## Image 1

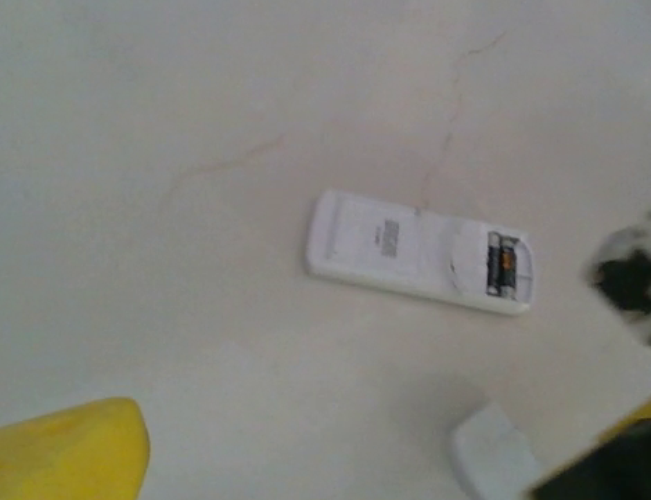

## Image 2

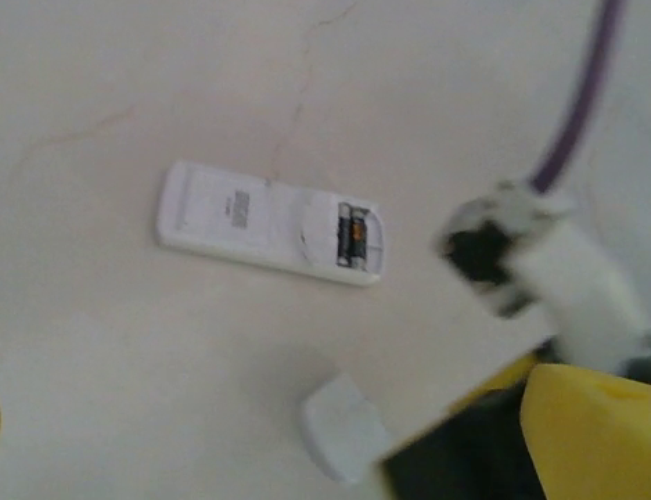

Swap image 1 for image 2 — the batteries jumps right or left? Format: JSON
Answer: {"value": "left"}
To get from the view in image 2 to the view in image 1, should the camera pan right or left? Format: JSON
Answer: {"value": "left"}
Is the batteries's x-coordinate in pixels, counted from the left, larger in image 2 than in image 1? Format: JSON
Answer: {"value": "no"}
